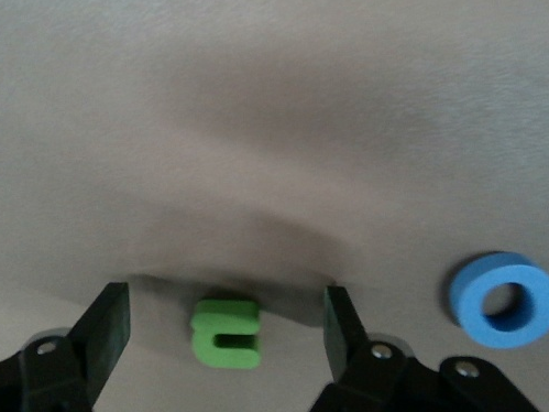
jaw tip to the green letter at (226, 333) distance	1.4 cm.
